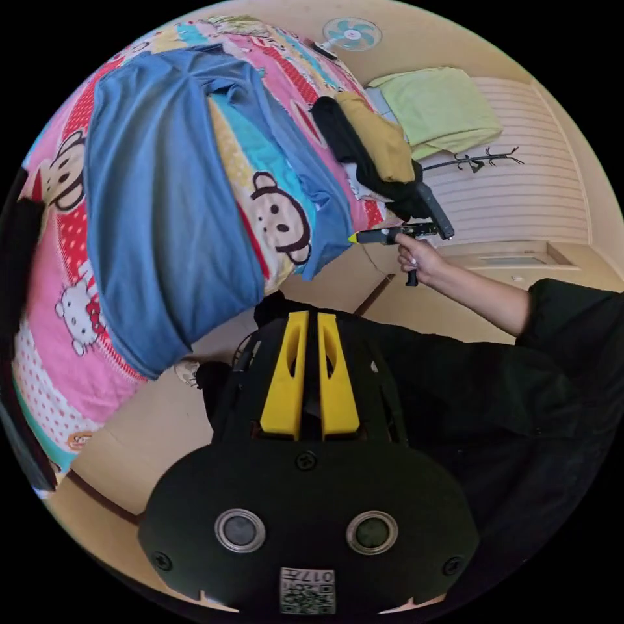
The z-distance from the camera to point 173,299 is 21.6 cm.
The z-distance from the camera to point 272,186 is 32.6 cm.
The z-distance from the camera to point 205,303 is 25.7 cm.
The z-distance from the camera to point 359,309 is 176.8 cm.
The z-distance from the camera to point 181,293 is 22.3 cm.
